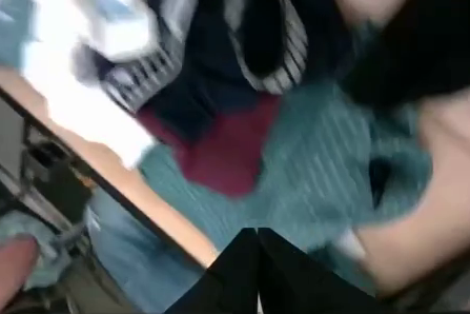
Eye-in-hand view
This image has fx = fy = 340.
The forward offset of the black cloth at 210,63 from the gripper's fingertips along the tool axis is 0.177 metres.
To bring the tool in line with the maroon cloth at 223,148, nudge it left.
The horizontal offset in the image from the tool tip to the teal-green cloth at 318,158 is 0.070 metres right.
In this image, the black cloth at 210,63 sits on the gripper's left.
The fingertips would draw level with the maroon cloth at 223,148 after a forward move of 0.207 metres.
The gripper's remaining advance to be level with the teal-green cloth at 318,158 is 0.208 metres.
